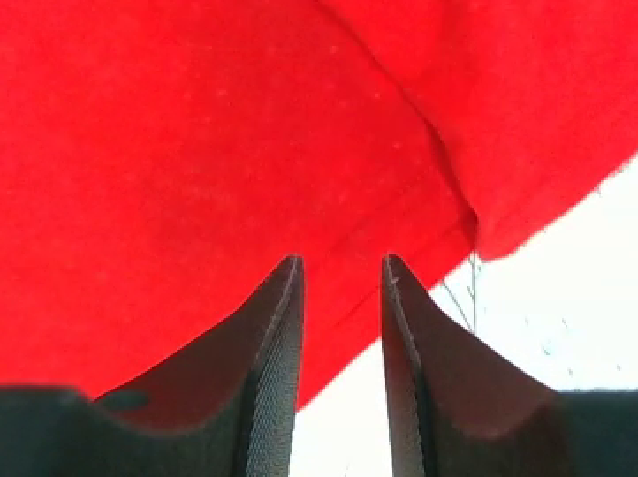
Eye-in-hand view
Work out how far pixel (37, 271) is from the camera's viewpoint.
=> 22.4 centimeters.
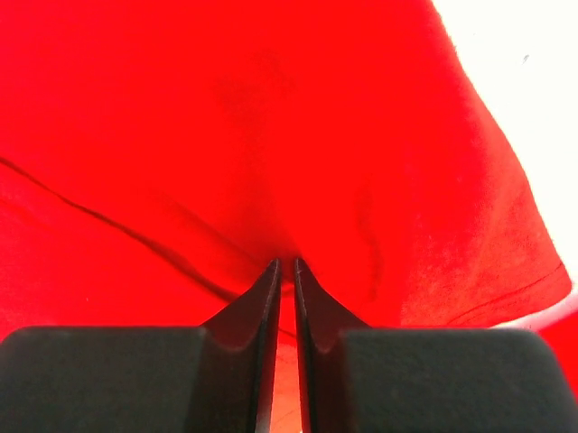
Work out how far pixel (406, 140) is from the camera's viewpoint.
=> 12.6 centimeters.
